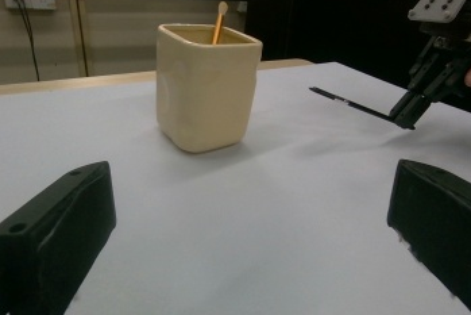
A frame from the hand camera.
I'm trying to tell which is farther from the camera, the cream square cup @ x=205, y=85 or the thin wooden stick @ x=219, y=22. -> The thin wooden stick, by depth.
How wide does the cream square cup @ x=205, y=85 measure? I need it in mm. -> About 96mm.
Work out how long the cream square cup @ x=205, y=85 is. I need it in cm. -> I'd say 13.6cm.
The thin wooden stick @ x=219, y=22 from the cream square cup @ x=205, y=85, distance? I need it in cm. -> Roughly 9.7cm in a straight line.
